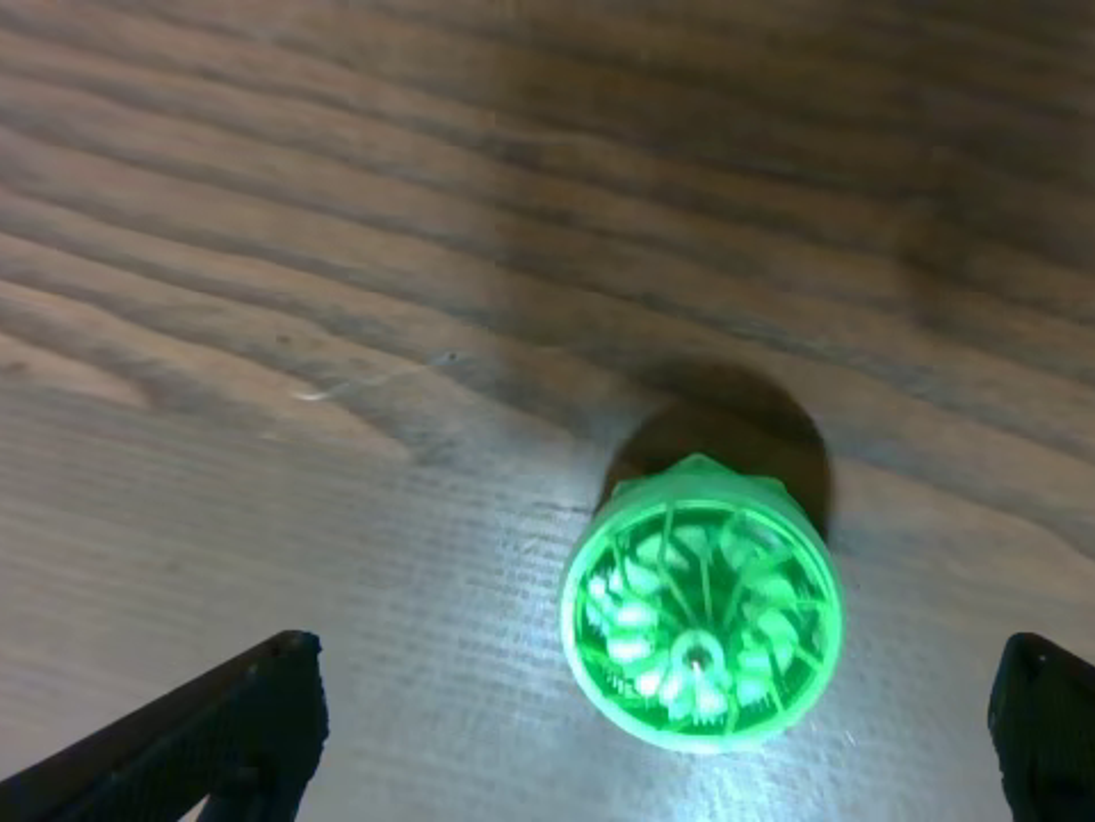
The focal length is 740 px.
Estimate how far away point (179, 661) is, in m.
0.171
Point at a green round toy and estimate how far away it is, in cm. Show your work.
Position in the image: (703, 592)
Edge pixels: (644, 481), (754, 742)
Size in the image = sqrt((754 - 644)**2 + (742 - 481)**2) = 283 px
True size ~ 5.2 cm
Depth = focal length * true size / size in the image = 740 * 5.2 / 283 = 13.6 cm
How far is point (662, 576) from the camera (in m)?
0.128
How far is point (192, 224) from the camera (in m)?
0.151
